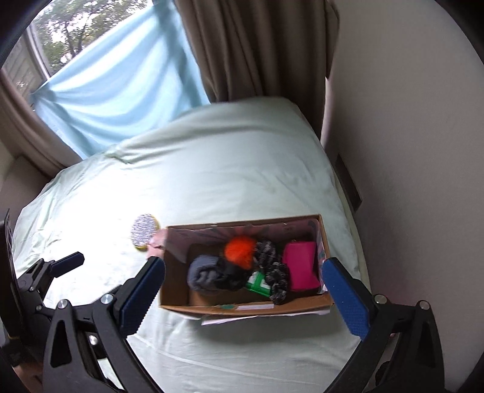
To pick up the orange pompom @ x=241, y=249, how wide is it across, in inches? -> 2.3 in
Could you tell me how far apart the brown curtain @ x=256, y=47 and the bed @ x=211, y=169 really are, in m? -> 0.521 m
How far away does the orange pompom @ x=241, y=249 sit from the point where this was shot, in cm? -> 34.5 cm
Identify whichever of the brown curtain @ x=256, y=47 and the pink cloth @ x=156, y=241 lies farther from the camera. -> the brown curtain
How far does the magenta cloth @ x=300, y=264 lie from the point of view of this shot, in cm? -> 32.3 cm
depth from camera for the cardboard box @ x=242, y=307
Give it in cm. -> 30.3 cm
